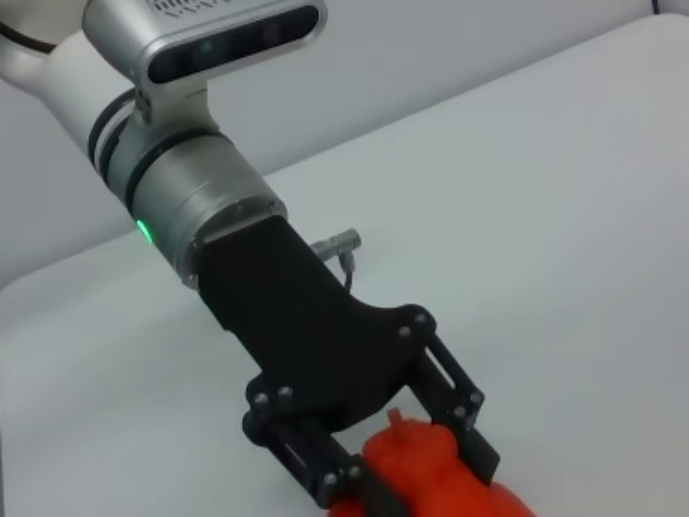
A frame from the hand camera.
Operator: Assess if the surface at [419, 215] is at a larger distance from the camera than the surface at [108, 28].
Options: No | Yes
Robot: Yes
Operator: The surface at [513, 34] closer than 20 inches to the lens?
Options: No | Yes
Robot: No
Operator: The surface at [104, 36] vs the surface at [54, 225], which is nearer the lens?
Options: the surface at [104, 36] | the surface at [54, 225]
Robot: the surface at [104, 36]
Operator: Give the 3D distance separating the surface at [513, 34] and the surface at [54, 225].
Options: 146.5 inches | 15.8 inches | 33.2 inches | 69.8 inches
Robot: 15.8 inches
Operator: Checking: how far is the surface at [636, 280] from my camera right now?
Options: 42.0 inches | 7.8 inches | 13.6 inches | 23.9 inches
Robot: 23.9 inches
